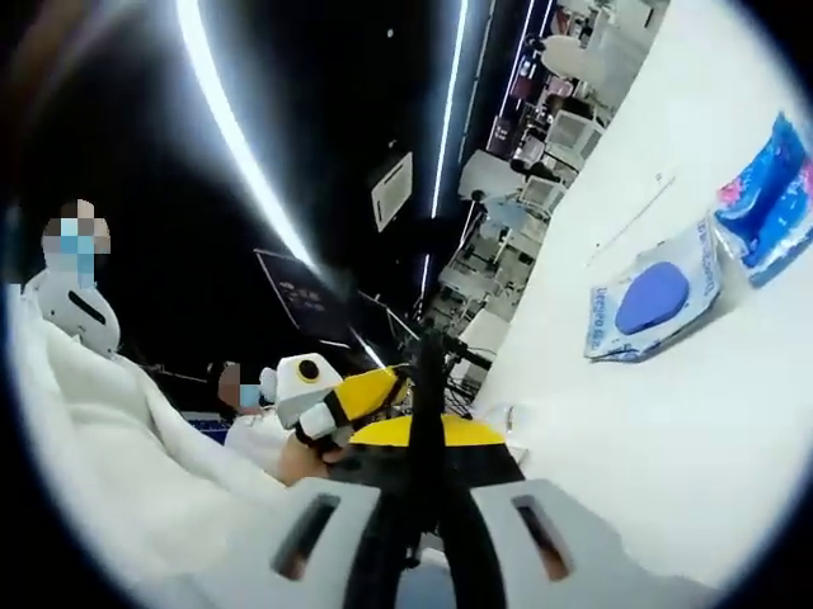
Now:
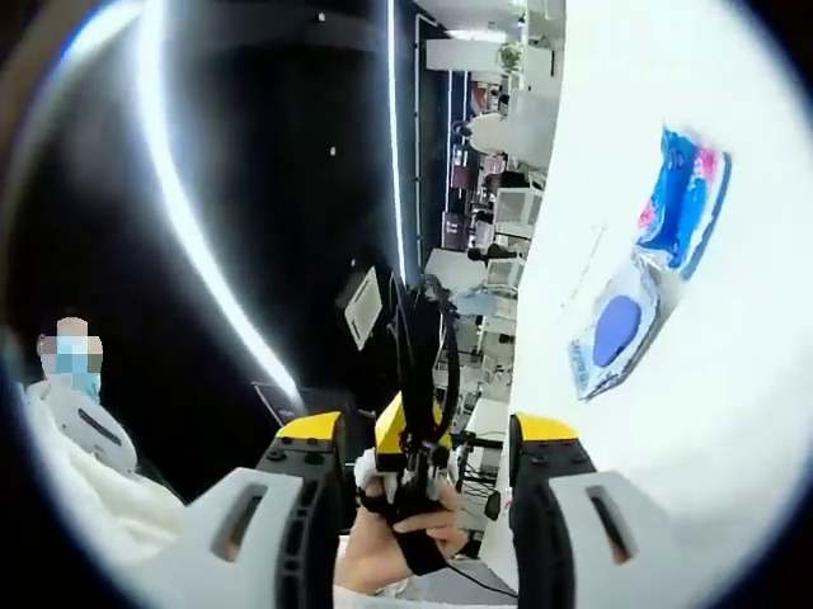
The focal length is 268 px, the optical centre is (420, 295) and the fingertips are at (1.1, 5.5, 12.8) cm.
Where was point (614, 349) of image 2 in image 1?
[643, 320]
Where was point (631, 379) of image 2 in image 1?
[654, 362]
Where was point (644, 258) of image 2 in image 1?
[717, 234]
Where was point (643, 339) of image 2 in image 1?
[683, 326]
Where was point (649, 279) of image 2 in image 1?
[715, 262]
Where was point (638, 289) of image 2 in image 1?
[695, 267]
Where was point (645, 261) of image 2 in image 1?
[717, 239]
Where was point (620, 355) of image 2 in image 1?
[648, 331]
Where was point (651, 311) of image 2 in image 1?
[704, 299]
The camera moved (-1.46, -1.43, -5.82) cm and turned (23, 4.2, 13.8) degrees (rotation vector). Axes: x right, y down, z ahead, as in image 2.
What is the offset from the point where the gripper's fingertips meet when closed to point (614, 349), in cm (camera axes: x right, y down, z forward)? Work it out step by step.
Same point in image 1: (643, 320)
Lens distortion: too large to triangulate
Estimated depth ≈ 26.0 cm
Right of the camera ≈ 23.6 cm
Down from the camera ≈ 6.6 cm
Offset = (right, down, depth) - fingertips = (23.6, 6.6, 26.0) - (1.1, 5.5, 12.8) = (22.5, 1.1, 13.2) cm
Between the fingers? no
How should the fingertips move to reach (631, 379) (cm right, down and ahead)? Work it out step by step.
Same point in image 1: (654, 362)
Lens distortion: too large to triangulate
Estimated depth ≈ 21.6 cm
Right of the camera ≈ 23.3 cm
Down from the camera ≈ 9.3 cm
Offset = (right, down, depth) - fingertips = (23.3, 9.3, 21.6) - (1.1, 5.5, 12.8) = (22.2, 3.8, 8.8) cm
Between the fingers? no
